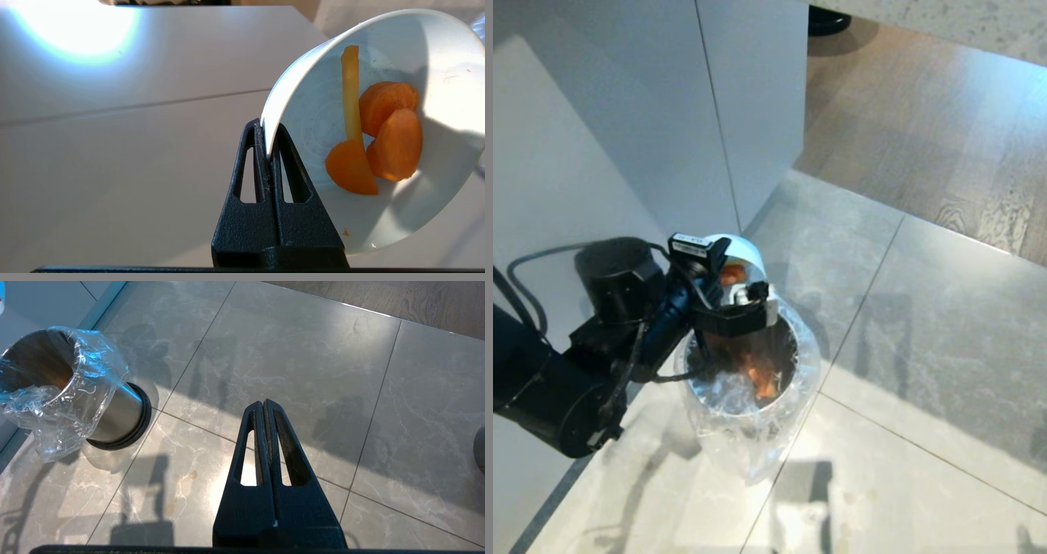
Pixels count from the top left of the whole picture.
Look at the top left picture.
Prompt: Can the hand, opened 2 inches, get around the scraps at x=382, y=148?
Response: Yes.

Prompt: The scraps at x=382, y=148 — how long is it (inches)?
Response: 2.0 inches.

